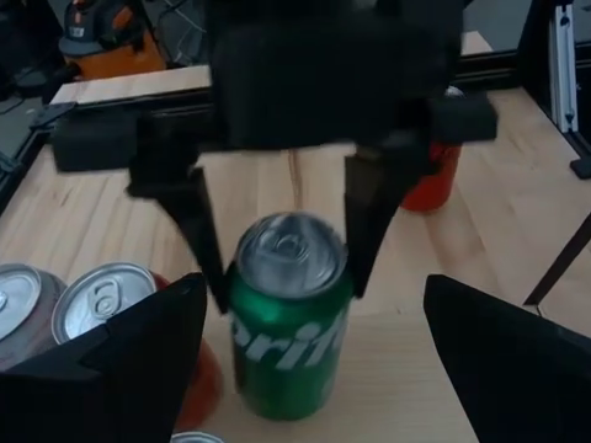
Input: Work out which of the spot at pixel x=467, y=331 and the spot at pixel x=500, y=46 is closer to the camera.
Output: spot at pixel x=467, y=331
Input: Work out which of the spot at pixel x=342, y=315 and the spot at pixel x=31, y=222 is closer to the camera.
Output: spot at pixel x=342, y=315
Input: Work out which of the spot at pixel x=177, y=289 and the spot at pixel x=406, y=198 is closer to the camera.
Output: spot at pixel x=177, y=289
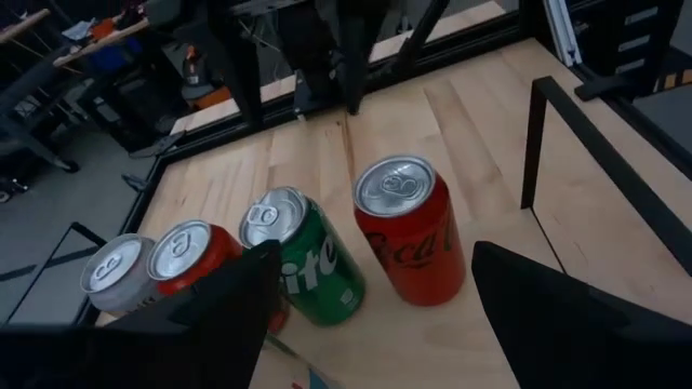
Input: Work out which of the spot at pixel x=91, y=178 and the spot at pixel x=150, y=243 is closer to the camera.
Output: spot at pixel x=150, y=243
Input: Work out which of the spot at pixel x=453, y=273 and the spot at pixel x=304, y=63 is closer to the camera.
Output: spot at pixel x=453, y=273
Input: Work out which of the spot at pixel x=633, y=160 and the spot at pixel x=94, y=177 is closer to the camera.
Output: spot at pixel x=633, y=160
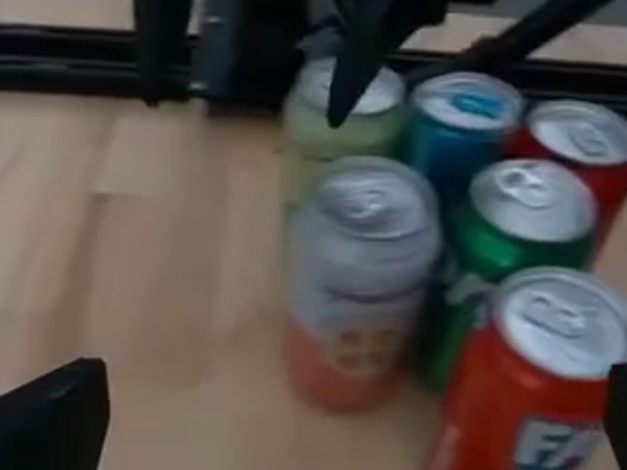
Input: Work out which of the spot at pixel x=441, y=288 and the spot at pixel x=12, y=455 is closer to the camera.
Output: spot at pixel x=12, y=455
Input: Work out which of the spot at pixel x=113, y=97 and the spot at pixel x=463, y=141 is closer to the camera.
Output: spot at pixel x=463, y=141
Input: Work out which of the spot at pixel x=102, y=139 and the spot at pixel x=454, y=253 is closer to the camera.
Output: spot at pixel x=454, y=253
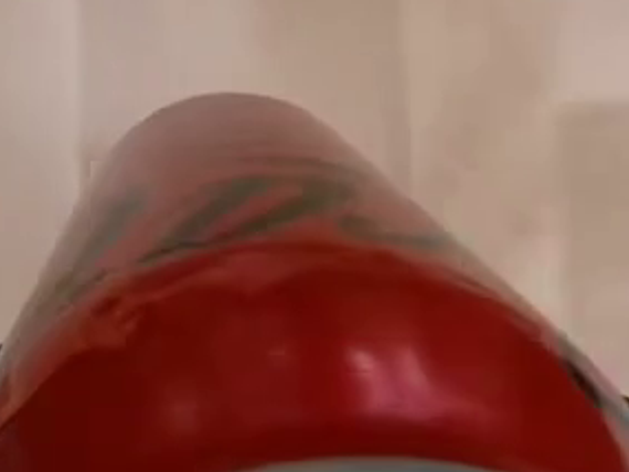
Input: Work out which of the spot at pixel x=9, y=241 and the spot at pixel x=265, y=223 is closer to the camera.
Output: spot at pixel x=265, y=223
